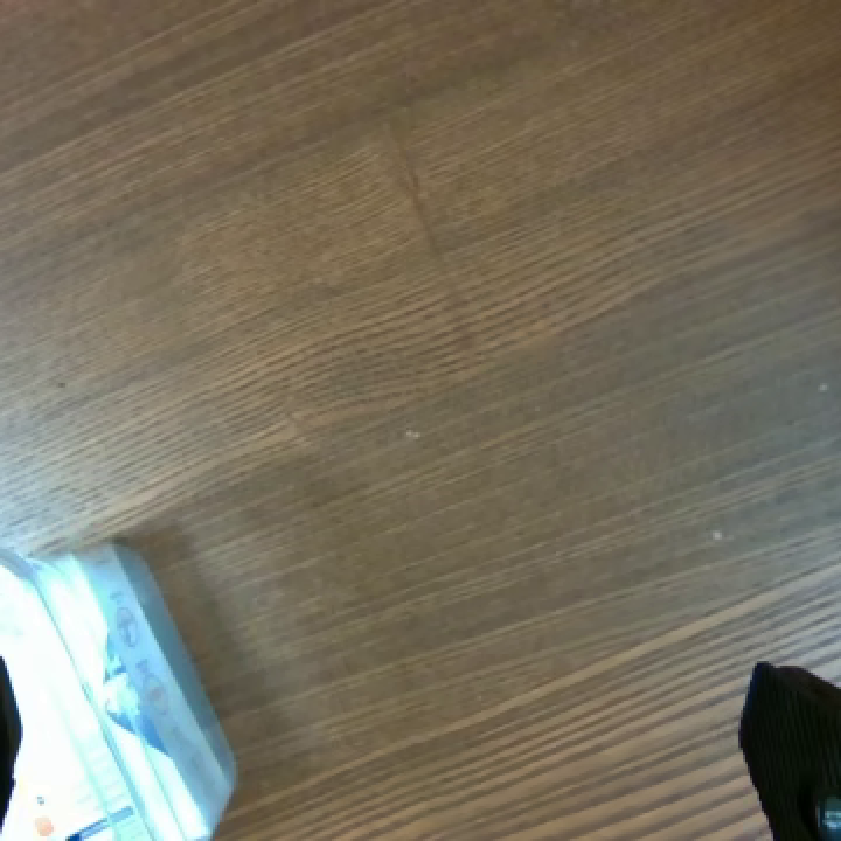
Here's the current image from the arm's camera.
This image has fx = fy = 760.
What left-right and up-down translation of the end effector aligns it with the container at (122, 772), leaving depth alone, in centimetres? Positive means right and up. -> (-9, -14)
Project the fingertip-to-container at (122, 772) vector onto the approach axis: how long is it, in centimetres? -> 11
